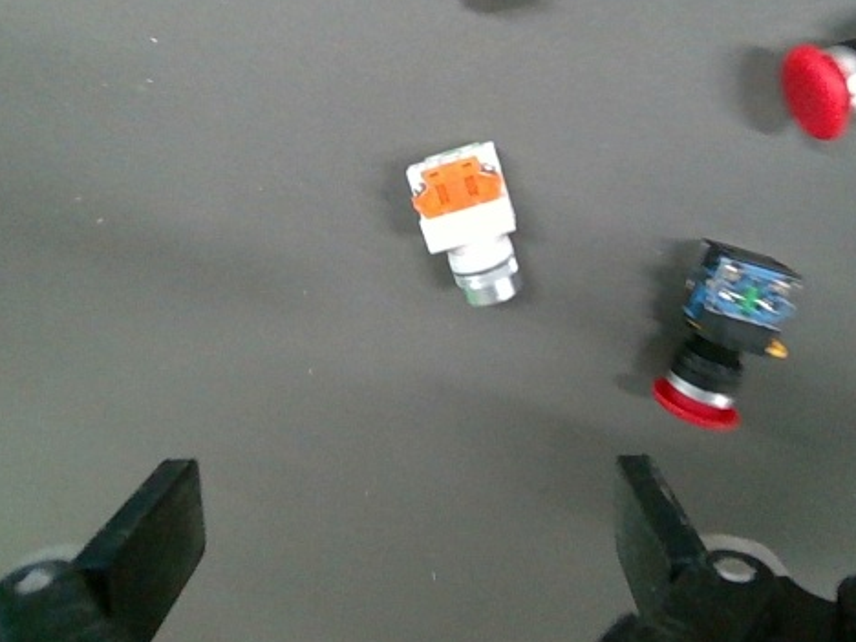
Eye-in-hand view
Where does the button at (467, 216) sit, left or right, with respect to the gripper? Right.
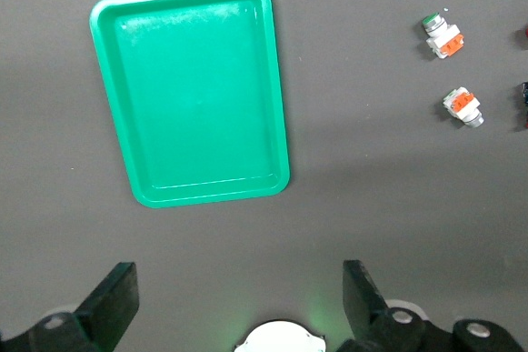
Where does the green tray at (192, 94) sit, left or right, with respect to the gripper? Left.
